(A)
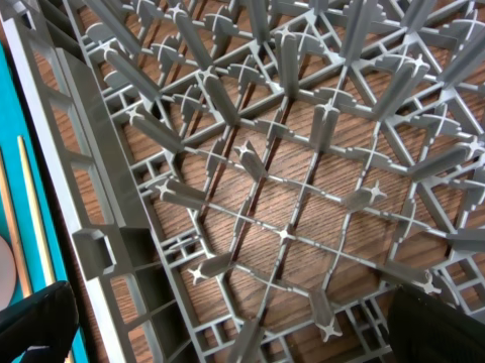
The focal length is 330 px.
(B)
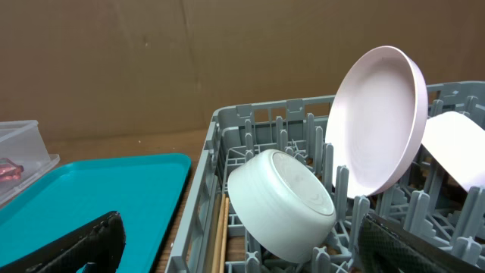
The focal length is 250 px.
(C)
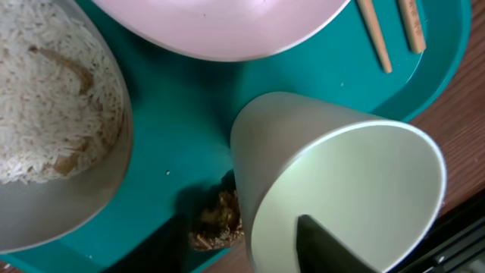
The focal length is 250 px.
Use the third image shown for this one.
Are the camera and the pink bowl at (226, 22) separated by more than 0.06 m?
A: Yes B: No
A
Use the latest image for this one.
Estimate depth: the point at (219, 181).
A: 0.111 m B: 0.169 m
B
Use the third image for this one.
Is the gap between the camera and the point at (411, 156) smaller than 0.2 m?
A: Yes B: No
A
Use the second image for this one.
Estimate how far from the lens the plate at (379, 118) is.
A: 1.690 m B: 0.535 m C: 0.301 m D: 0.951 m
C
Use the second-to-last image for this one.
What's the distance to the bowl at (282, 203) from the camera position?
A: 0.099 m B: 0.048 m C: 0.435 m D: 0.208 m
D
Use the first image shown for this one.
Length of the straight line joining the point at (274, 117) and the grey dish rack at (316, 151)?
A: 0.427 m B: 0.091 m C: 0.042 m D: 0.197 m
C
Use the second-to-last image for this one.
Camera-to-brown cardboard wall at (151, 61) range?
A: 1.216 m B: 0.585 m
B
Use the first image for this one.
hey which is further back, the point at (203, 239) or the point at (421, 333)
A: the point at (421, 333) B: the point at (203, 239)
B
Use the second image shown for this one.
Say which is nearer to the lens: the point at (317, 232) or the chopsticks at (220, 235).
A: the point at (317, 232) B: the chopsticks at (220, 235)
A
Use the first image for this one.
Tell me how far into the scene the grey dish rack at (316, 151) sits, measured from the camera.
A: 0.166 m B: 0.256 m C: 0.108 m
B
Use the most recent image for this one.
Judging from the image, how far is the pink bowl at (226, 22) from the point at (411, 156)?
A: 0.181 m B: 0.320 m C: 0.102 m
C
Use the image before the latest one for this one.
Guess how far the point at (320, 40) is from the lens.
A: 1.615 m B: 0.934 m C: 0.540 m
C
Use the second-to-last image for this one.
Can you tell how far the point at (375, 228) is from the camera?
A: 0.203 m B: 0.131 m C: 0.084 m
C
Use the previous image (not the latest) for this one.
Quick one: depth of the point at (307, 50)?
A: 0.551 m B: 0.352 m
A
